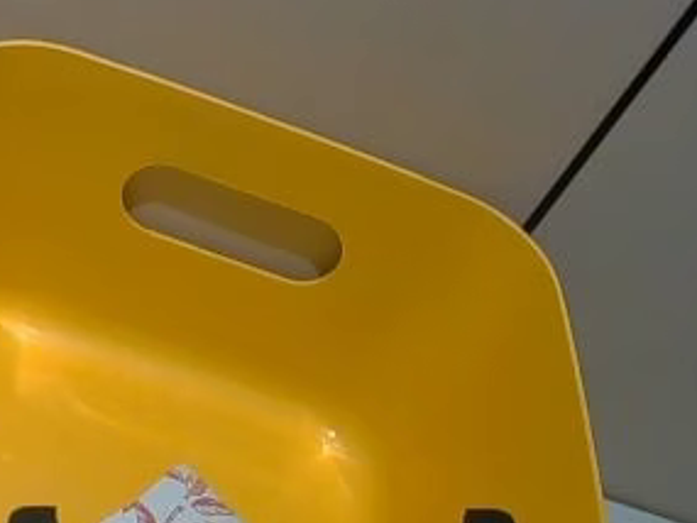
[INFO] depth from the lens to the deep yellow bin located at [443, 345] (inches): 14.1
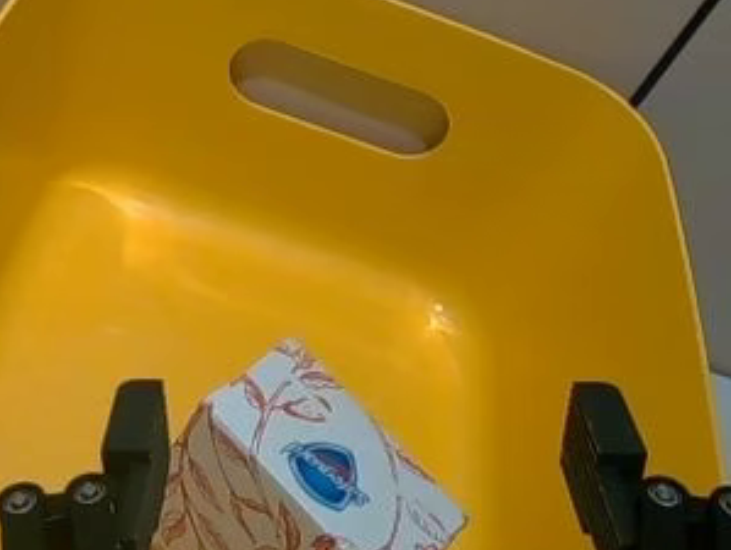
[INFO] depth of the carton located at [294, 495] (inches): 8.3
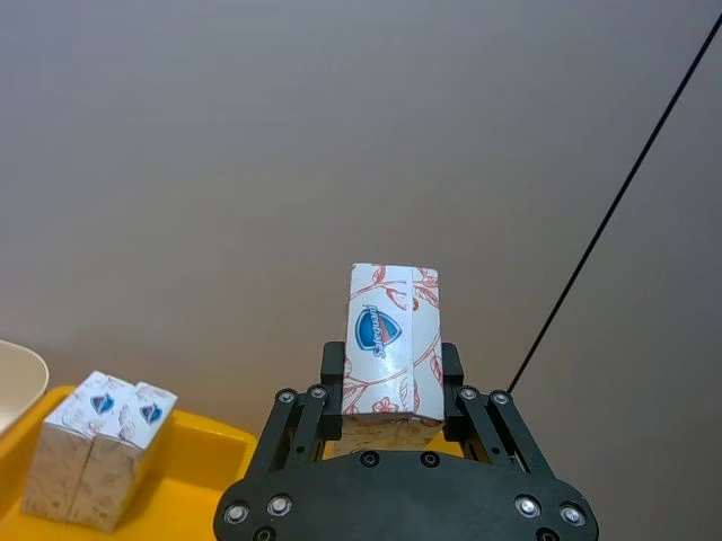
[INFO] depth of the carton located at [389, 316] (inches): 6.3
